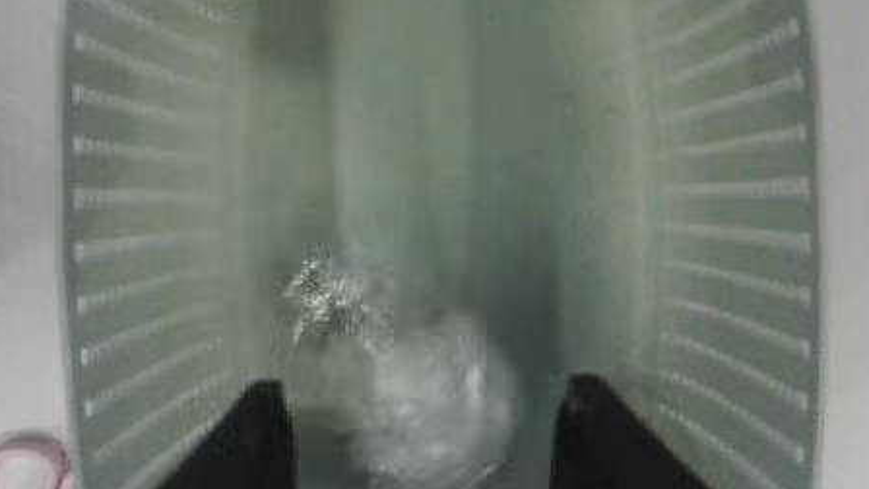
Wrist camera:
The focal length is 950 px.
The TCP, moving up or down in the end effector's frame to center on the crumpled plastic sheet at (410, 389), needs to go 3.7 inches down.
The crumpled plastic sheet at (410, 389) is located 6.6 inches from the end effector's fingertips.
